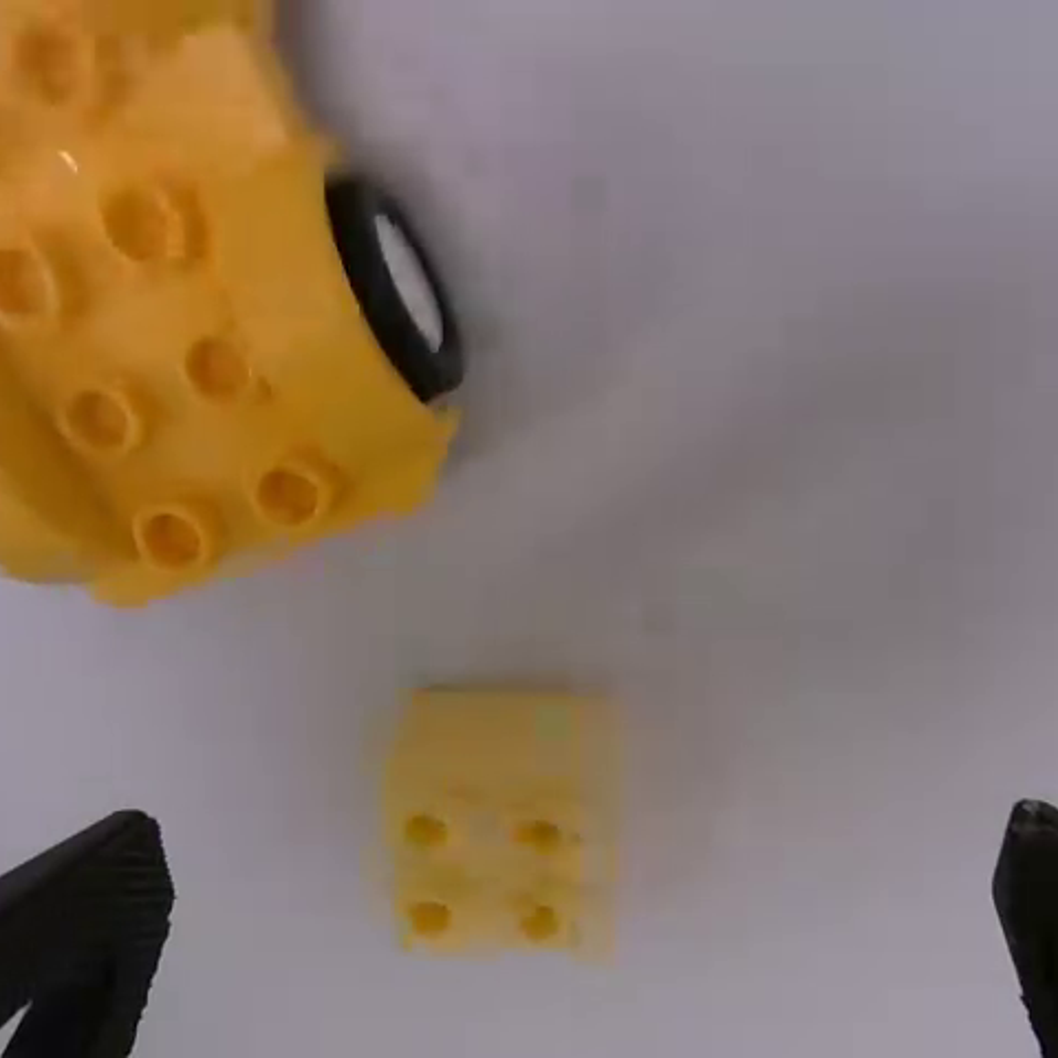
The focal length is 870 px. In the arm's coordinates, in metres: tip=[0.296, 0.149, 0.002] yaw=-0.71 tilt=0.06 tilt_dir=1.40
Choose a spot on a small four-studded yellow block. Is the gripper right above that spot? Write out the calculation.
Small four-studded yellow block: at (505, 827)
Going straight down, the gripper lands at: (587, 676)
Error right in the image: about -0.011 m
Error up in the image: about -0.012 m
Image right, in the arm's axes = (cos(yaw), sin(yaw)) = (cos(-0.71), sin(-0.71)) = (0.758, -0.652)
Image up, in the arm's axes = (-sin(yaw), cos(yaw)) = (0.652, 0.758)
Move = error right * image right + error up * image up = -0.011 * (0.758, -0.652) + (-0.012) * (0.652, 0.758) = (-0.016, -0.002) m
Target = tip + move = (0.296, 0.149) + (-0.016, -0.002) = (0.280, 0.147) m
Distance to move = sqrt((-0.016)^2 + (-0.002)^2) = 0.016 m
Lined up (within 0.02 m)? 0.016 < 0.02, so yes
